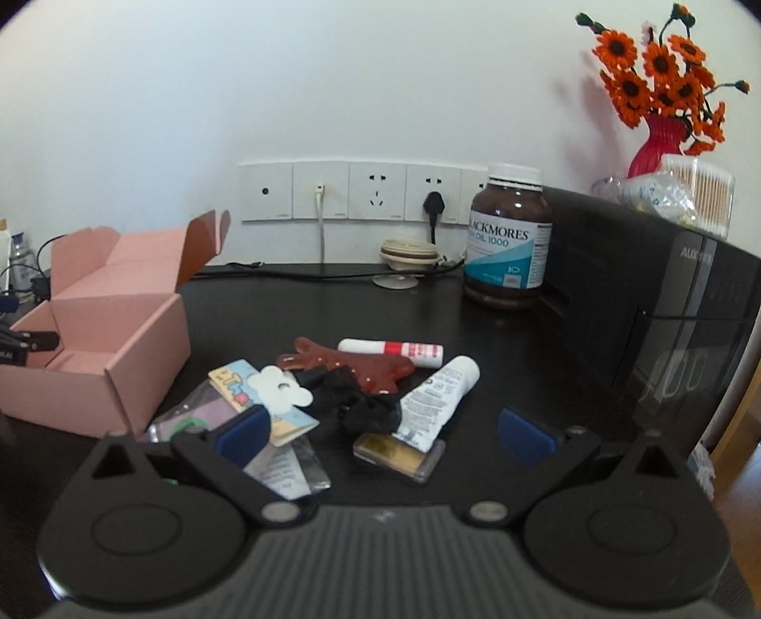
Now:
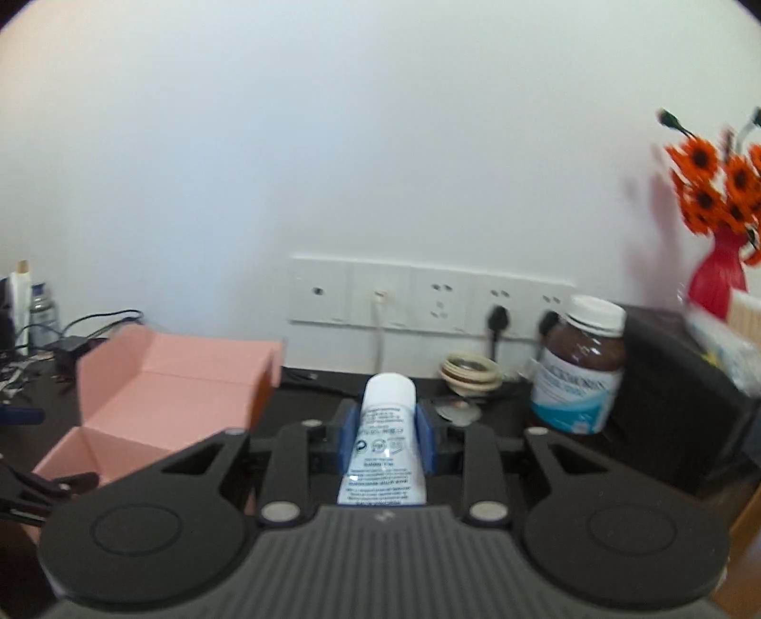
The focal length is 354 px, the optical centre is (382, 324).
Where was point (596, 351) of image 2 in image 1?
[519, 205]
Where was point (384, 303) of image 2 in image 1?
[324, 195]
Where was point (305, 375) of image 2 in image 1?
[255, 266]
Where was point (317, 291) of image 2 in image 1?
[264, 191]
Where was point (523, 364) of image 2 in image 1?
[462, 247]
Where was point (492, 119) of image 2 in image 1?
[418, 33]
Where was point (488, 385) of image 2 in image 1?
[425, 260]
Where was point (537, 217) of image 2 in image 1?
[465, 112]
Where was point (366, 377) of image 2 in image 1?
[311, 265]
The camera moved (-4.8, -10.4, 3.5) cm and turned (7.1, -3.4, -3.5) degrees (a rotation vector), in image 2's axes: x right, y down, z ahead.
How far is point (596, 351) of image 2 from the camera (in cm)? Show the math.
In image 1: (519, 205)
Lens distortion: too large to triangulate
Estimated depth ~ 31.4 cm
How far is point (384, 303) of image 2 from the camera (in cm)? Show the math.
In image 1: (324, 195)
Lens distortion: too large to triangulate
Estimated depth ~ 48.9 cm
